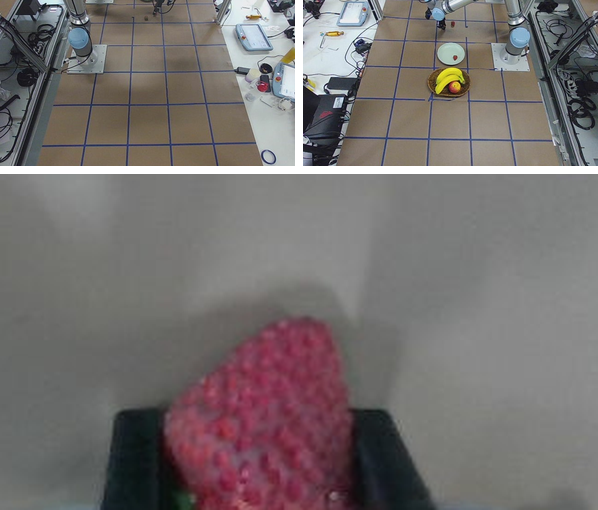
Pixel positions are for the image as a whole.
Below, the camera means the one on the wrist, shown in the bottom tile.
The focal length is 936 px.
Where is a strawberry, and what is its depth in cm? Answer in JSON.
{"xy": [259, 433], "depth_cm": 13.5}
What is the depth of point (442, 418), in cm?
16.7
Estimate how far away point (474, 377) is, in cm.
16.3
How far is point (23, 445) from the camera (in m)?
0.15
